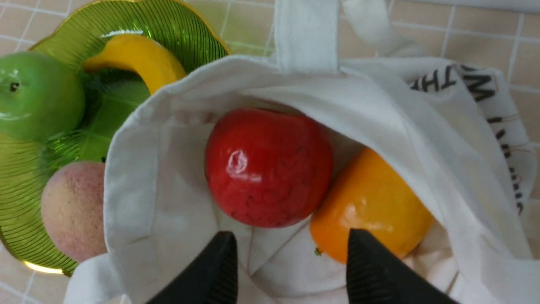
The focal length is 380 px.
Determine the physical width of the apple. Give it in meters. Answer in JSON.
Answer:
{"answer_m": 0.07}
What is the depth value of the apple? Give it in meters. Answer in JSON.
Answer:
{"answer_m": 0.20}
